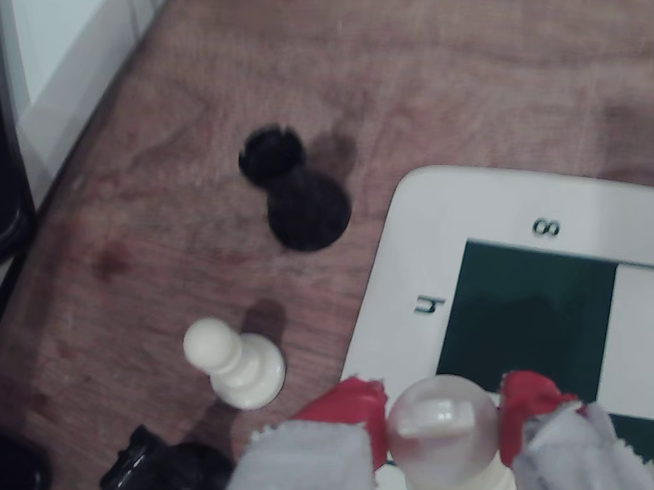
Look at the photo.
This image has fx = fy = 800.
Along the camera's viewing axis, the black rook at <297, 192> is 18.6 cm out.
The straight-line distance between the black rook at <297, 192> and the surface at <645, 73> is 10.0 cm.
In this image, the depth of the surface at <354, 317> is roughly 19.3 cm.
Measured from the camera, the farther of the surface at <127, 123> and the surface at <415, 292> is the surface at <127, 123>.
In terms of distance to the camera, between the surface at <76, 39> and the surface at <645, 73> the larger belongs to the surface at <76, 39>.
